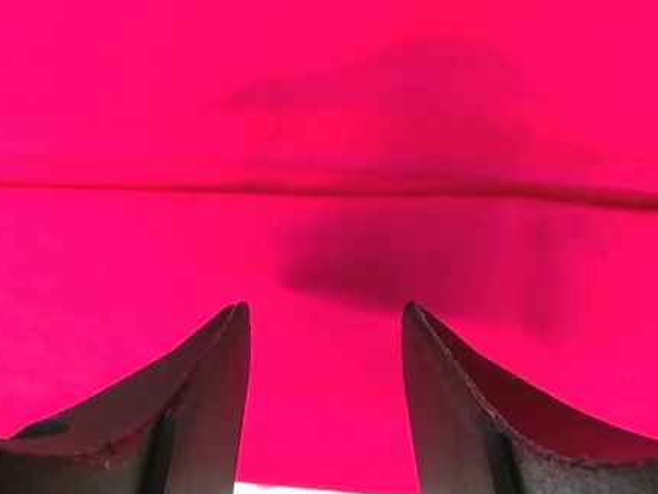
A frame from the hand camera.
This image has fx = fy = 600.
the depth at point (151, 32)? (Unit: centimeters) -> 13.1 centimetres
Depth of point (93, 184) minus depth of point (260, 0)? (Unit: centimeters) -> 3.4 centimetres
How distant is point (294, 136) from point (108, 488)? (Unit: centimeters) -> 9.8 centimetres
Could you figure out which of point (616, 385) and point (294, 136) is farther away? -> Point (616, 385)
